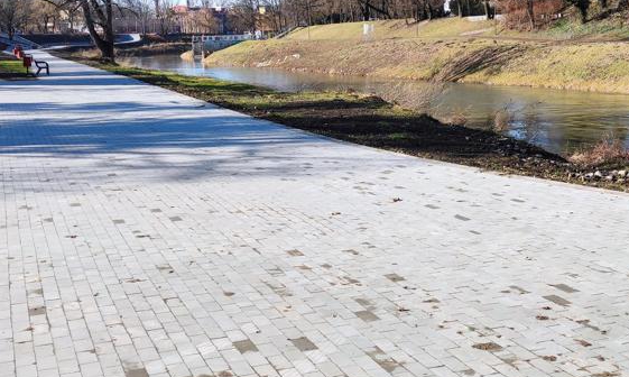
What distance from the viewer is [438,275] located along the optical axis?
235 inches

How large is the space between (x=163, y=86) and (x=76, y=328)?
75.4 feet

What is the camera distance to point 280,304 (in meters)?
5.37

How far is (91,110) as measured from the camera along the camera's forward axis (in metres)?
19.3

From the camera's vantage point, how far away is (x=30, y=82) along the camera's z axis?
29.5 meters

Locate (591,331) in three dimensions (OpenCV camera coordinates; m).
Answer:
(1.73, 0.89, 4.73)

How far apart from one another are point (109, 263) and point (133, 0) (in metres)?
38.0

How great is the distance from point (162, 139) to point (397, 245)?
8.24m

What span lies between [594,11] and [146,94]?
32.2 meters

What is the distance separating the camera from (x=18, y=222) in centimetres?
789

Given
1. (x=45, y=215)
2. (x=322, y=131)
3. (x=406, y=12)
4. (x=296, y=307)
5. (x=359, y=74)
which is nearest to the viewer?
(x=296, y=307)

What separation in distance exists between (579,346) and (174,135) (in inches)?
445

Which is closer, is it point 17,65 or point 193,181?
point 193,181

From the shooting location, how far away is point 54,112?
18.8 m

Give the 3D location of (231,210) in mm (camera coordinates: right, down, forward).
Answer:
(-882, 232, 8370)

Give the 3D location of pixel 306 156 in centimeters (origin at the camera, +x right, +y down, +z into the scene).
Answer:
(-11, -51, 1228)

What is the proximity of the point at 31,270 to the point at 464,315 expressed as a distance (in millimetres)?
3444

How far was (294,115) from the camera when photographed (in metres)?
19.0

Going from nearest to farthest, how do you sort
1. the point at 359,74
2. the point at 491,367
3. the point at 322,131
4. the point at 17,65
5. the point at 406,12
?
1. the point at 491,367
2. the point at 322,131
3. the point at 17,65
4. the point at 359,74
5. the point at 406,12

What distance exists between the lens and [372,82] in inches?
1578

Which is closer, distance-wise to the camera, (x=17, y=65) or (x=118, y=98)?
(x=118, y=98)

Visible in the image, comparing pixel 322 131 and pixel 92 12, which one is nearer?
pixel 322 131

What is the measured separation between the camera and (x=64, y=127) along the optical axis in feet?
52.4
